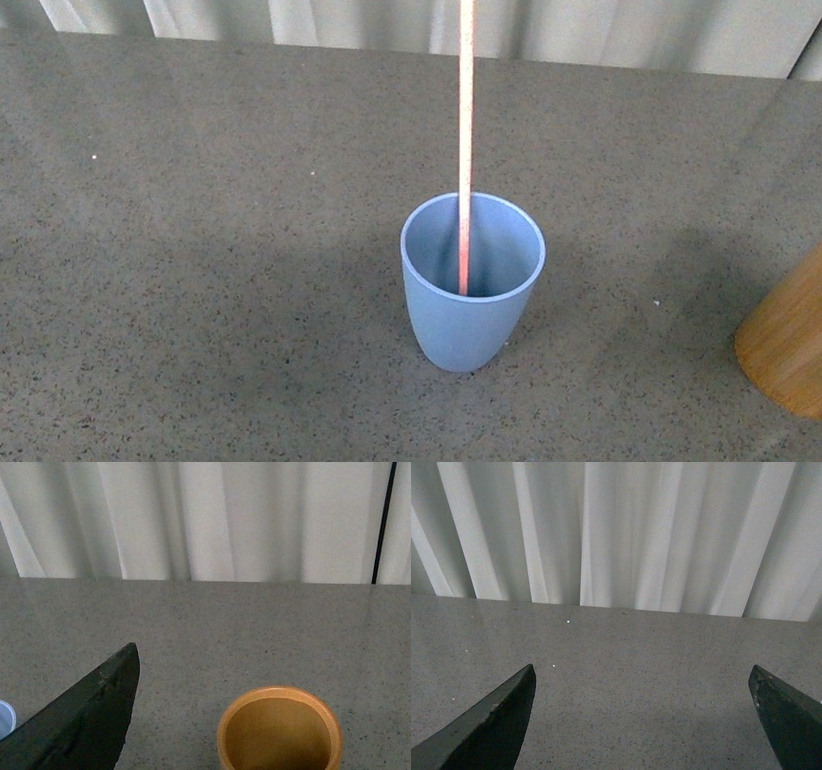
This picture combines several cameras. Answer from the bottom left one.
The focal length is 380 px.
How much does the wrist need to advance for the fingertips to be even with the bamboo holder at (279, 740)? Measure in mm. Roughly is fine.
Around 117 millimetres

